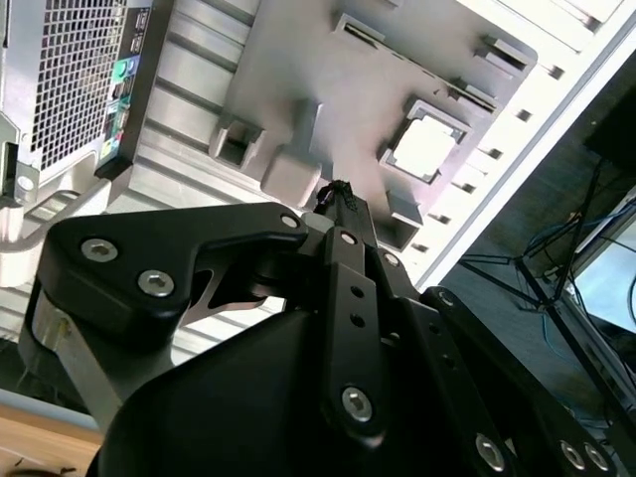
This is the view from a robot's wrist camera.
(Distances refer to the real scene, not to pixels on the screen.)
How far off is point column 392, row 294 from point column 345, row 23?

9.7 inches.

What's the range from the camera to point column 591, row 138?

46.1 inches.

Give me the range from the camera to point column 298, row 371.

3.0 inches.

